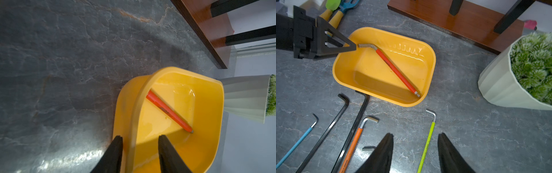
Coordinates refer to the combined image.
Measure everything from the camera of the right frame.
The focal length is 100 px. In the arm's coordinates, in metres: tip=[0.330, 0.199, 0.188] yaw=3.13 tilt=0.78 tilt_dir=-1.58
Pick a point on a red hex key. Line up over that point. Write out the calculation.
Red hex key: at (395, 70)
Going straight down, the gripper lands at: (415, 126)
Error right in the picture ~ -0.058 m
Error up in the picture ~ 0.146 m
Picture right, in the arm's axes = (cos(yaw), sin(yaw)) = (cos(3.13), sin(3.13)) = (-1.000, 0.012)
Picture up, in the arm's axes = (-sin(yaw), cos(yaw)) = (-0.012, -1.000)
Move = error right * picture right + error up * picture up = -0.058 * (-1.000, 0.012) + 0.146 * (-0.012, -1.000) = (0.056, -0.147) m
New position = tip + move = (0.330, 0.199) + (0.056, -0.147) = (0.386, 0.052) m
Length of the move = sqrt(0.056**2 + (-0.147)**2) = 0.157 m
Lined up already (within 0.02 m)? 0.157 >= 0.02, so no
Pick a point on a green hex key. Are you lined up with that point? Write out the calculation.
Green hex key: at (427, 144)
Going straight down, the gripper lands at: (415, 126)
Error right in the picture ~ 0.031 m
Error up in the picture ~ -0.038 m
Picture right, in the arm's axes = (cos(yaw), sin(yaw)) = (cos(3.13), sin(3.13)) = (-1.000, 0.012)
Picture up, in the arm's axes = (-sin(yaw), cos(yaw)) = (-0.012, -1.000)
Move = error right * picture right + error up * picture up = 0.031 * (-1.000, 0.012) + (-0.038) * (-0.012, -1.000) = (-0.031, 0.038) m
New position = tip + move = (0.330, 0.199) + (-0.031, 0.038) = (0.299, 0.237) m
Length of the move = sqrt((-0.031)**2 + 0.038**2) = 0.049 m
Lined up (within 0.02 m)? 0.049 >= 0.02, so no
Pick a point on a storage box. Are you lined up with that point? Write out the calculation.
Storage box: at (432, 60)
Going straight down, the gripper lands at: (415, 126)
Error right in the picture ~ 0.046 m
Error up in the picture ~ 0.154 m
Picture right, in the arm's axes = (cos(yaw), sin(yaw)) = (cos(3.13), sin(3.13)) = (-1.000, 0.012)
Picture up, in the arm's axes = (-sin(yaw), cos(yaw)) = (-0.012, -1.000)
Move = error right * picture right + error up * picture up = 0.046 * (-1.000, 0.012) + 0.154 * (-0.012, -1.000) = (-0.048, -0.153) m
New position = tip + move = (0.330, 0.199) + (-0.048, -0.153) = (0.282, 0.046) m
Length of the move = sqrt((-0.048)**2 + (-0.153)**2) = 0.160 m
Lined up (within 0.02 m)? 0.160 >= 0.02, so no
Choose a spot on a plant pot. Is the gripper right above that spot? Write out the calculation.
Plant pot: at (497, 83)
Going straight down, the gripper lands at: (415, 126)
Error right in the picture ~ 0.178 m
Error up in the picture ~ 0.087 m
Picture right, in the arm's axes = (cos(yaw), sin(yaw)) = (cos(3.13), sin(3.13)) = (-1.000, 0.012)
Picture up, in the arm's axes = (-sin(yaw), cos(yaw)) = (-0.012, -1.000)
Move = error right * picture right + error up * picture up = 0.178 * (-1.000, 0.012) + 0.087 * (-0.012, -1.000) = (-0.179, -0.085) m
New position = tip + move = (0.330, 0.199) + (-0.179, -0.085) = (0.151, 0.114) m
Length of the move = sqrt((-0.179)**2 + (-0.085)**2) = 0.198 m
Lined up (within 0.02 m)? 0.198 >= 0.02, so no
